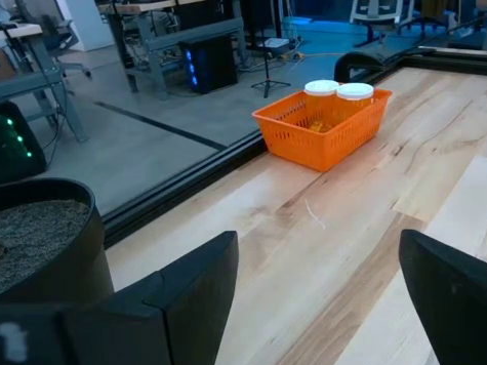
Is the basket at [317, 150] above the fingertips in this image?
Yes.

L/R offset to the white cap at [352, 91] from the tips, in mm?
Right 63 mm.

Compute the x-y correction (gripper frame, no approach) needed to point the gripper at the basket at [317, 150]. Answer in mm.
Right 17 mm; down 30 mm.

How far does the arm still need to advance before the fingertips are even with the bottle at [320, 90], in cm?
About 34.2 cm.

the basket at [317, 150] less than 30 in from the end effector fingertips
Yes.

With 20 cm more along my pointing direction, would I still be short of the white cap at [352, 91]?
Yes.

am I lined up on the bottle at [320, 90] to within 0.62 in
No.

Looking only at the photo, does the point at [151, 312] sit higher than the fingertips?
No.

